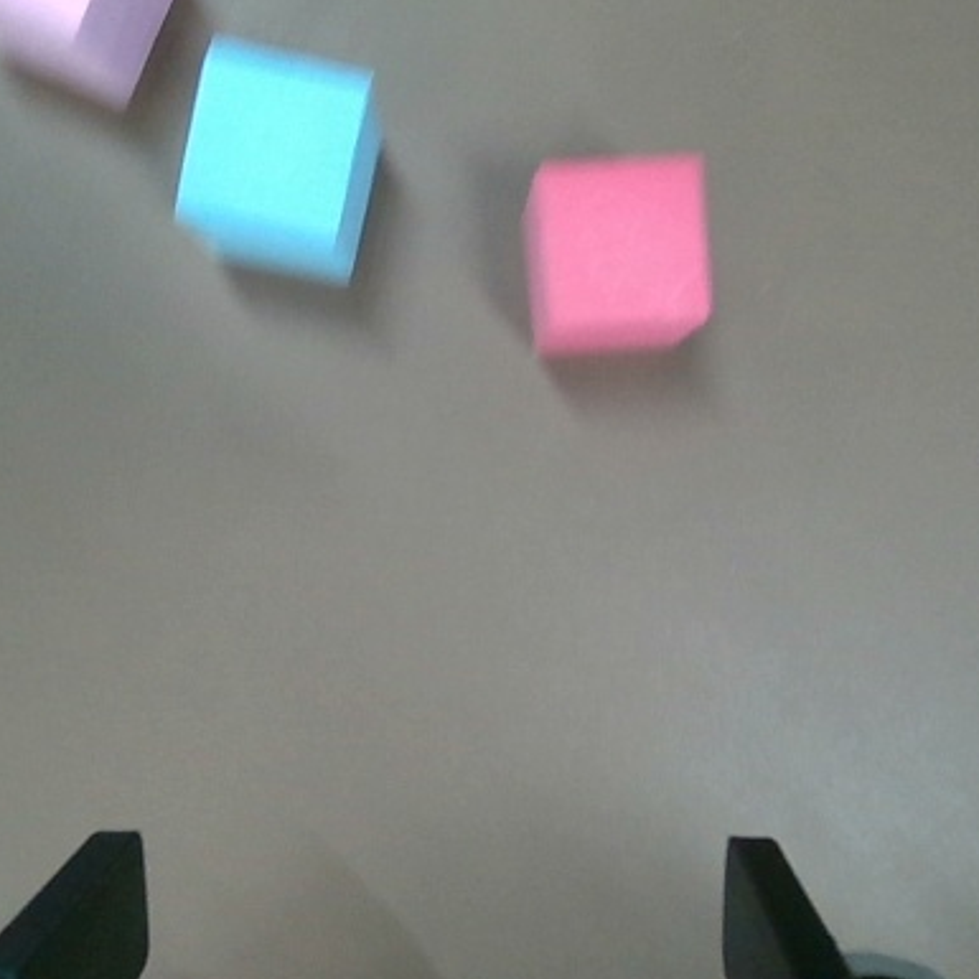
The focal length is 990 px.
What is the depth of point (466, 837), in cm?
41.9
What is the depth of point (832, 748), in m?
0.425
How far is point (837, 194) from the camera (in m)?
0.420
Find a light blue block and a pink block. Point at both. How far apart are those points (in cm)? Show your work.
Light blue block: at (280, 151), depth ≈ 34.9 cm
Pink block: at (616, 230), depth ≈ 35.6 cm
Difference across the image ≈ 12.3 cm
Depth difference = 35.6 - 34.9 = 0.7 cm
Distance = √(difference across the image² + depth difference²) = √(12.3² + 0.7²) = 12.3 cm
